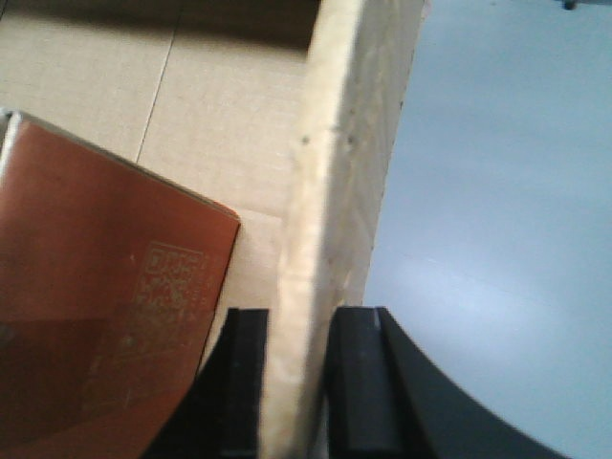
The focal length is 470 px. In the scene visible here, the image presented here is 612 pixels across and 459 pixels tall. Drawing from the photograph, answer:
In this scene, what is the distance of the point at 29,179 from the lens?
0.489 ft

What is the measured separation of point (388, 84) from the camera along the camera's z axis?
15.0 centimetres

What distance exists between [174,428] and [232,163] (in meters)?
0.208

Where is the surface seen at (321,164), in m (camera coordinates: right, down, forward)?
(0.003, -0.009, 0.091)

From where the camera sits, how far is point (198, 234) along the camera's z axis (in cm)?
23.7

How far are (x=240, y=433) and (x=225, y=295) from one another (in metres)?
0.199

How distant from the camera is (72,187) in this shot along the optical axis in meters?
0.163

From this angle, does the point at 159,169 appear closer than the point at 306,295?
No

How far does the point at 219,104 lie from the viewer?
0.282m

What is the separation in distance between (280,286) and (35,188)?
10.4 centimetres

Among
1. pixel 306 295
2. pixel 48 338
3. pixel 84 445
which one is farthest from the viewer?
pixel 84 445

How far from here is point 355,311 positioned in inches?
4.19

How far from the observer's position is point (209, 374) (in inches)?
3.55

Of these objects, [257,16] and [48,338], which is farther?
[257,16]

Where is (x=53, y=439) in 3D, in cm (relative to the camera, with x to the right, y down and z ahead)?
(-9.6, 8.6, 17.9)

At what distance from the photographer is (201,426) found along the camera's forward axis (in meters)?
0.079

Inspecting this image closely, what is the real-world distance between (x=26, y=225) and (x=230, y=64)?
170 millimetres

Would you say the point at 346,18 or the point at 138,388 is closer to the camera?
the point at 346,18

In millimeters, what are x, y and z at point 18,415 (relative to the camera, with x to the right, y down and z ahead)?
(-97, 69, 160)

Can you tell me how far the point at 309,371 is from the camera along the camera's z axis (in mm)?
88

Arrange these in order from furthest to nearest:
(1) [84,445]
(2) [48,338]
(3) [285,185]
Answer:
(3) [285,185] → (1) [84,445] → (2) [48,338]

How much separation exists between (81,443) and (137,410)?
3.5cm
